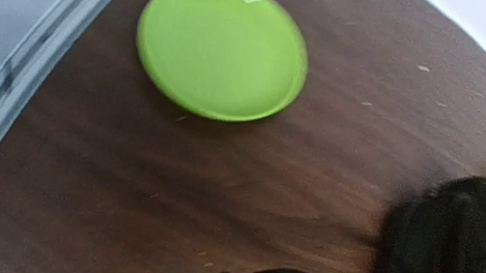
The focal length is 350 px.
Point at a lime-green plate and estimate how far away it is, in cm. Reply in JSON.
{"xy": [222, 49], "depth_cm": 31.1}
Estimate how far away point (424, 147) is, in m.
0.36
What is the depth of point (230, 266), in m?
0.24
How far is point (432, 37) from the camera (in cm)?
46.5
